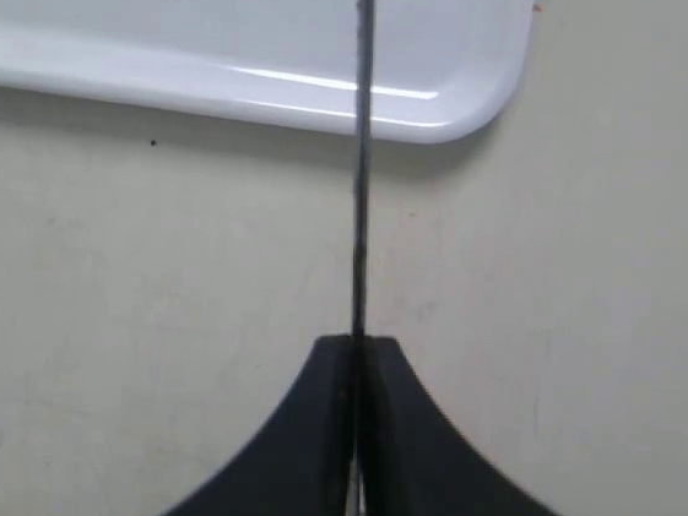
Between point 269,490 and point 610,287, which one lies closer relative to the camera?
point 269,490

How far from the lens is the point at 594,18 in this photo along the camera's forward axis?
0.662 feet

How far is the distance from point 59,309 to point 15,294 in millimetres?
15

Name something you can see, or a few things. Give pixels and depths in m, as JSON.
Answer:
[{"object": "metal skewer", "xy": [359, 199], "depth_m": 0.209}, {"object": "table", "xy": [150, 320], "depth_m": 0.216}, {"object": "tray", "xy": [431, 113], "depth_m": 0.198}]

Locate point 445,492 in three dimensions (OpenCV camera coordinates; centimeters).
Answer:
(1.1, 2.6, 7.0)

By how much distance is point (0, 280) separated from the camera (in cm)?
21.0

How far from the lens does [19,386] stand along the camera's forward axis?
218 mm

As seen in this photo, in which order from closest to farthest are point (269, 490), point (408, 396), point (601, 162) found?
point (269, 490), point (408, 396), point (601, 162)

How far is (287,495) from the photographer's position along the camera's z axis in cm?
6.8

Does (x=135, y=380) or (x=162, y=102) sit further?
(x=135, y=380)

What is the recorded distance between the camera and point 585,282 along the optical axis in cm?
22.1

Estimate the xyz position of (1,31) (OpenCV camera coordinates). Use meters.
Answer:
(-0.109, -0.072, 0.192)

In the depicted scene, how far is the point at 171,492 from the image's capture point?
0.754 ft

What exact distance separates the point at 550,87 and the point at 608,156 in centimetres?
3.3

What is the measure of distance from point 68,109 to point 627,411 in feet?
0.746

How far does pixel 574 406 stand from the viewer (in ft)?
0.758

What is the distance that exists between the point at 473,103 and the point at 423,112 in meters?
0.017

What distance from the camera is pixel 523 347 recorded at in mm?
225
